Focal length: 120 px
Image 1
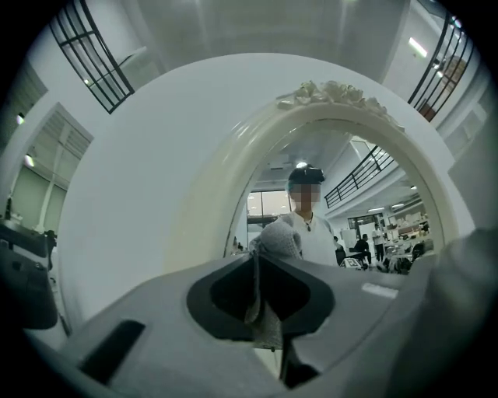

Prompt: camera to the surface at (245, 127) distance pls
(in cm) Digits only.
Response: 14.1

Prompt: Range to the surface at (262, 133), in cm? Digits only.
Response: 13.4

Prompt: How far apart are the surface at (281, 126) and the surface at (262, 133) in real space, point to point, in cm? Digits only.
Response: 4.0

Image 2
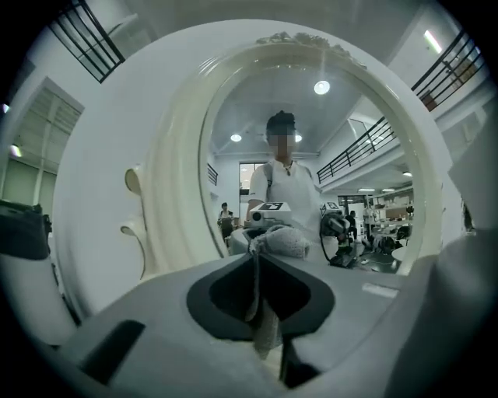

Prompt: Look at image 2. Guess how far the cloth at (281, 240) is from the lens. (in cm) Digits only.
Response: 11.4

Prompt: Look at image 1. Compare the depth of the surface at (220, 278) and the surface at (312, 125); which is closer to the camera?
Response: surface at (220, 278)

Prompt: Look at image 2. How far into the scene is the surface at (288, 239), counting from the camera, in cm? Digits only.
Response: 11.3

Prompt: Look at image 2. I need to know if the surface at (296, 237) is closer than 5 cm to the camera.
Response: No.

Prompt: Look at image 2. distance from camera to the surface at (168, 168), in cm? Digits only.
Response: 10.7

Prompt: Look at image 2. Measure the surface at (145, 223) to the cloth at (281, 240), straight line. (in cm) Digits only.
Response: 13.8

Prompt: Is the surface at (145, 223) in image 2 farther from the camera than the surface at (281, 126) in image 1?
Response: No.

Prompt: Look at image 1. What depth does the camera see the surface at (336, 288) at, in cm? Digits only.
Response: 4.2

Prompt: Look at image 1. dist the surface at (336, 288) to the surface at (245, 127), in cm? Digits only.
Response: 17.7

